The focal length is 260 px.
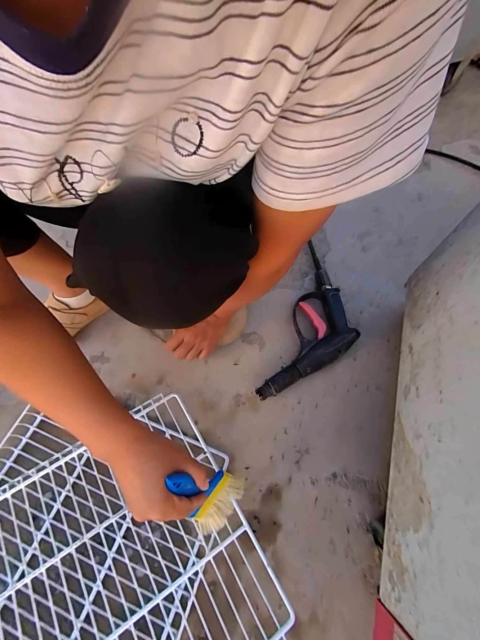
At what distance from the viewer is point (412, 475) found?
0.34 meters

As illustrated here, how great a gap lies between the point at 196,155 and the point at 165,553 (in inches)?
20.46

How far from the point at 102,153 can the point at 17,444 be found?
53.1 cm

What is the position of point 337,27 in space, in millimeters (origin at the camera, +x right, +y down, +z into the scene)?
(42, -128, 114)

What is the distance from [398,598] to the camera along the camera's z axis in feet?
0.96

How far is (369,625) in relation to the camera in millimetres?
364

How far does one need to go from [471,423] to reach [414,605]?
0.643ft

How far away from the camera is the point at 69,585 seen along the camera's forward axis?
365 millimetres

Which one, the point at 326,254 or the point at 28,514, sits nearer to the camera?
the point at 28,514

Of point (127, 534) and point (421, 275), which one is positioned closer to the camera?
point (127, 534)

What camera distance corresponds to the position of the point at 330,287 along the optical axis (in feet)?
1.92

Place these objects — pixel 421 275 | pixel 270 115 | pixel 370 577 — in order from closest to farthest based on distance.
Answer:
pixel 270 115 < pixel 370 577 < pixel 421 275

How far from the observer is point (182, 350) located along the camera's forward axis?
49.8 centimetres

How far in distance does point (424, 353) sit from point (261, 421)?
0.29 meters

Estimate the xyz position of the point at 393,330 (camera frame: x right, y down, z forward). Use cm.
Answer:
(33.0, 2.3, 55.8)

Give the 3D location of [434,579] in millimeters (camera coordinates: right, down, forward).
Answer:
(189, 252, 252)

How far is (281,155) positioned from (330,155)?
0.109 ft

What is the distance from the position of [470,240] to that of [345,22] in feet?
1.18

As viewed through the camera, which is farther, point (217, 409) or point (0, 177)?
point (217, 409)

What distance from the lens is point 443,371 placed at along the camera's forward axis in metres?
0.33

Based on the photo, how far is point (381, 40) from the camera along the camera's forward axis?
0.385ft

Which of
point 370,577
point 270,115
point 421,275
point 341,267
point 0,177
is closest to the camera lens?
point 270,115

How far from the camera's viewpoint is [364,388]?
51.1 centimetres
